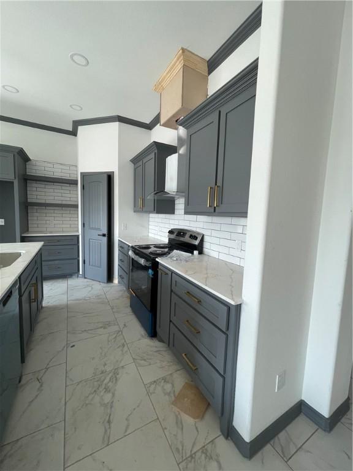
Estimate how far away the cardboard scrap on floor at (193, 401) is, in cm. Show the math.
Opposite edges: (176, 394), (206, 412)
Physical size ≈ 25.3 cm
Size in pixels = √((206 - 176)² + (412 - 394)²) = 35 px
Focal length ≈ 200 px
Depth = focal length × physical size / size in pixels = 200 × 25.3 / 35 = 144.6 cm
